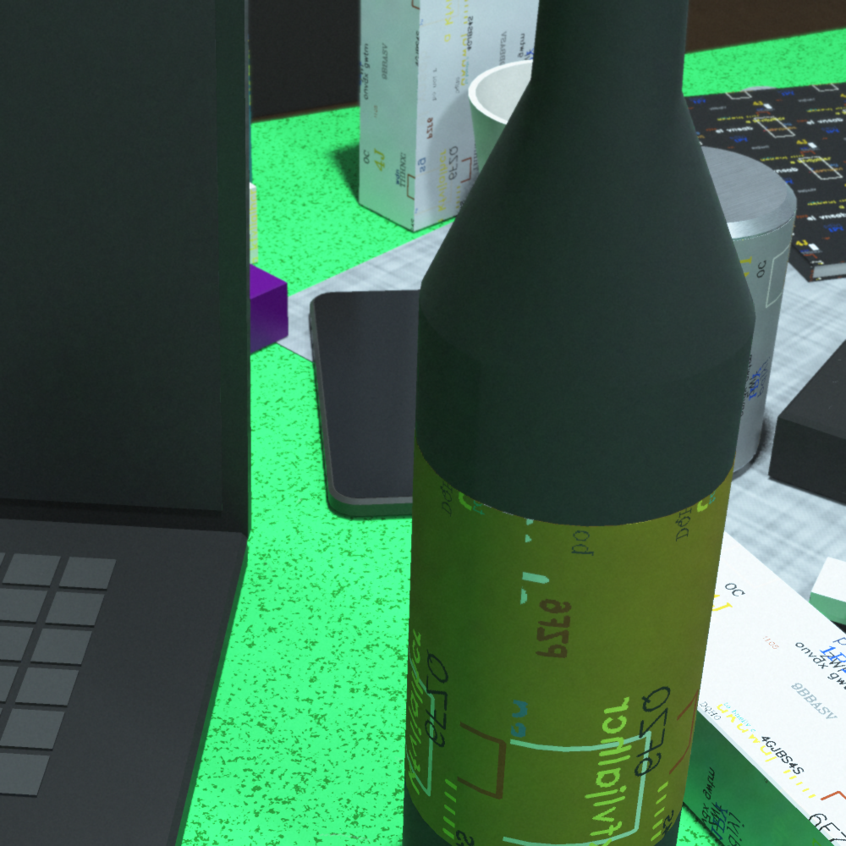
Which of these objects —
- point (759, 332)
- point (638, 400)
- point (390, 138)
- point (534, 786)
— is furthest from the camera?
point (390, 138)

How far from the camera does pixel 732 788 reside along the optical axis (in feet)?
1.624

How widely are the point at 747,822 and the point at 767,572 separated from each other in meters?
0.092

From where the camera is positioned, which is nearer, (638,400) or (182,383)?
(638,400)

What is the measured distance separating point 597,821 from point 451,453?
4.28 inches

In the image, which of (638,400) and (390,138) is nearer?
(638,400)

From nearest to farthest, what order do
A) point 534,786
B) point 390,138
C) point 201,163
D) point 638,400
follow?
point 638,400 < point 534,786 < point 201,163 < point 390,138

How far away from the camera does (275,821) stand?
0.510 meters

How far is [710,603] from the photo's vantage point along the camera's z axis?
1.391 feet

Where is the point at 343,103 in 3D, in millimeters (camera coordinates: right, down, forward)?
(-114, -460, 2512)

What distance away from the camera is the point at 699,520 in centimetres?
39.6

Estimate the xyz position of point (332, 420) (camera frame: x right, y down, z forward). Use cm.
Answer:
(-3.5, -0.1, 67.6)

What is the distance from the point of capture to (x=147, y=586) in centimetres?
58.2

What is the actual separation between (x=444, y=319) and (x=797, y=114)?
2.013 ft

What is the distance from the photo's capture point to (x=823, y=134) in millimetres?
921

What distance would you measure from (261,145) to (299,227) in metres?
0.097

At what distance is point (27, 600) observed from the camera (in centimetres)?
57.2

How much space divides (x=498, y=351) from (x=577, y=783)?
0.120 meters

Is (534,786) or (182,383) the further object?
(182,383)

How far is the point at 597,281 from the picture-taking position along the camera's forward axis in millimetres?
360

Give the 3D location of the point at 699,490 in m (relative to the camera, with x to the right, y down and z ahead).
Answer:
(0.062, 0.015, 0.390)

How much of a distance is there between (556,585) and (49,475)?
0.264m

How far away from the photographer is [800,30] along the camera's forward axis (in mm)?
2821
